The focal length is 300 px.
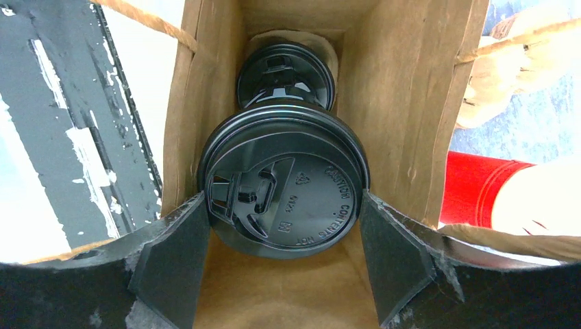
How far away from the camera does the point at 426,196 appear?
0.451 ft

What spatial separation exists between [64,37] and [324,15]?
0.921 feet

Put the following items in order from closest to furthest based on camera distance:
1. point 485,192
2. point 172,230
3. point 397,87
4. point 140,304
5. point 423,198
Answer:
point 140,304 → point 172,230 → point 423,198 → point 397,87 → point 485,192

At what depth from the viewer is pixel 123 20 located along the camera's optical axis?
0.33 meters

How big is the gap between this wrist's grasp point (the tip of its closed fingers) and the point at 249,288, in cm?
5.9

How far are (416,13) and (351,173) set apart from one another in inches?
4.18

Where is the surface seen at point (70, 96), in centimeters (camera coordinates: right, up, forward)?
(-24.3, 7.6, 32.5)

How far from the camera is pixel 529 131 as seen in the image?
1.683 ft

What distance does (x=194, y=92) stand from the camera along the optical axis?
15.0 cm

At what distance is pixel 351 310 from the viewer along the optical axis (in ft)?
0.51

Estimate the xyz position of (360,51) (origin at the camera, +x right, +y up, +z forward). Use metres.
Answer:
(0.056, 0.090, 0.232)

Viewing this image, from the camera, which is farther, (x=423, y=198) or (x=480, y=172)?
(x=480, y=172)

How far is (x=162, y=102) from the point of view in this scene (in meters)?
0.35

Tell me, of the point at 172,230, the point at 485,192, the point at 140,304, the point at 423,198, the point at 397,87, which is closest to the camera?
the point at 140,304

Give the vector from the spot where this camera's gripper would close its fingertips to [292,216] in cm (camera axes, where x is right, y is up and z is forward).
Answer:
(0.4, -0.9, 0.0)

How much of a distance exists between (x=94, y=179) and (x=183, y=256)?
0.31 meters

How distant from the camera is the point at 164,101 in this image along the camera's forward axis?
35.3 centimetres

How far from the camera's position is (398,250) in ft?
0.31

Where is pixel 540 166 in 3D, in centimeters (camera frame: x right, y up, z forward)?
(25.5, -0.1, 29.7)

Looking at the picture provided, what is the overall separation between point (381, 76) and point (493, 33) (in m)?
0.33

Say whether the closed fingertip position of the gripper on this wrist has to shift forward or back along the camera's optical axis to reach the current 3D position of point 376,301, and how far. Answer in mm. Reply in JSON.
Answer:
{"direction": "back", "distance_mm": 31}

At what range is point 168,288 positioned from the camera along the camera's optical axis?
0.09m

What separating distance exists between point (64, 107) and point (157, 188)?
0.437 feet

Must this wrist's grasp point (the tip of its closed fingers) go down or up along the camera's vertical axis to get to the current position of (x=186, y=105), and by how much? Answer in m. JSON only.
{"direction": "up", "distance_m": 0.046}

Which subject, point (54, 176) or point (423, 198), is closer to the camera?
point (423, 198)

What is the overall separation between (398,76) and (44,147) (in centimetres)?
36.8

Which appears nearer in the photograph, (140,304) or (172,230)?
(140,304)
